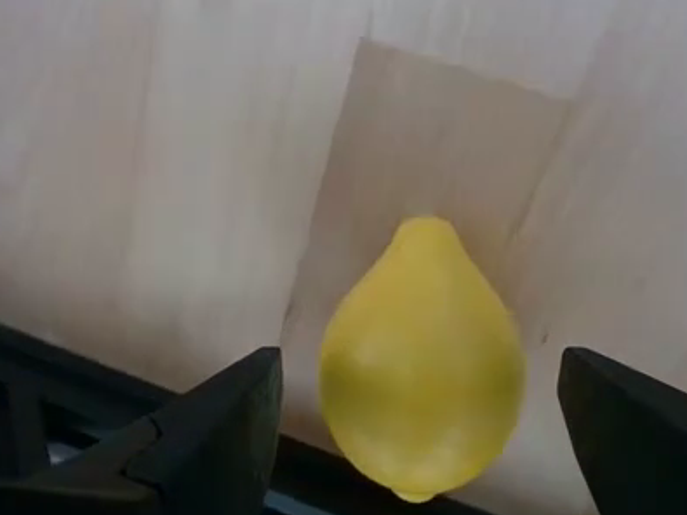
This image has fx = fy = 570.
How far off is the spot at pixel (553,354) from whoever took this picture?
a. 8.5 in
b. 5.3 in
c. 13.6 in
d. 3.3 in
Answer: b.
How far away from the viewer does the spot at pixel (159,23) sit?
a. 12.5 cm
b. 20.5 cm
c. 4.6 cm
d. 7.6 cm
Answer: a.
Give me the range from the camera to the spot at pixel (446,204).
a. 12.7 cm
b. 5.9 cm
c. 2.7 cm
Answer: a.
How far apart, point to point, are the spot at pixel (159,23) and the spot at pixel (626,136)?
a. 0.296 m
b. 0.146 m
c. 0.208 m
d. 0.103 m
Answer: d.
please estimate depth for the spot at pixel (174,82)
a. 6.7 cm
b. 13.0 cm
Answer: b.
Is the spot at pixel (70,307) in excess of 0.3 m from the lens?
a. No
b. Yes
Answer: a.
